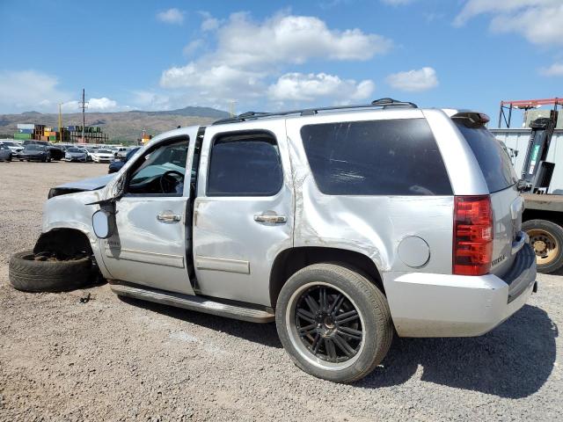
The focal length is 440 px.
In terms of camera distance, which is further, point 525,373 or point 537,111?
point 537,111

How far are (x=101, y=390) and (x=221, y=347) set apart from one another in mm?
995

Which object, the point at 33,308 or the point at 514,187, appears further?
the point at 33,308

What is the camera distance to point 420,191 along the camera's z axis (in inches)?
108

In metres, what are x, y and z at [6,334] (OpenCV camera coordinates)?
(-2.34, 1.05, 3.72)

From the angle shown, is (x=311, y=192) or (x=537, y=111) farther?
(x=537, y=111)

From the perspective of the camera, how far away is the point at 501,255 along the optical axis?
2945 millimetres

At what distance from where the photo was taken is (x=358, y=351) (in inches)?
118

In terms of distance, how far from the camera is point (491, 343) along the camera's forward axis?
12.5 feet

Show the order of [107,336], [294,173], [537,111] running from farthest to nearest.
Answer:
[537,111]
[107,336]
[294,173]

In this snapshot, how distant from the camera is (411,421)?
2.69 m

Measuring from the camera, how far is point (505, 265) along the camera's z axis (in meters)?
3.09

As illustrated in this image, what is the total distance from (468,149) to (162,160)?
2888mm

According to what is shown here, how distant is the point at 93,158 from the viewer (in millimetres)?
41375

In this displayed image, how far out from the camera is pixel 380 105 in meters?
3.25

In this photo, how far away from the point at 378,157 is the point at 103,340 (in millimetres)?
2699

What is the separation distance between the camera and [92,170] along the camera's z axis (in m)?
29.7

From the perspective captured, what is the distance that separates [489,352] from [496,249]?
4.28 ft

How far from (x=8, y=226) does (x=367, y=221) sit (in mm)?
7926

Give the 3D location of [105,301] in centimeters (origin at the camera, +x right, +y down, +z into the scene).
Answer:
(-185, 95, 459)

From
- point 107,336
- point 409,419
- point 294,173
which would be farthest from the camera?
point 107,336

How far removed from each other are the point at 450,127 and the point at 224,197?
175cm

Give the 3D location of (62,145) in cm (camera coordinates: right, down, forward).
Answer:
(-2911, -869, 5809)
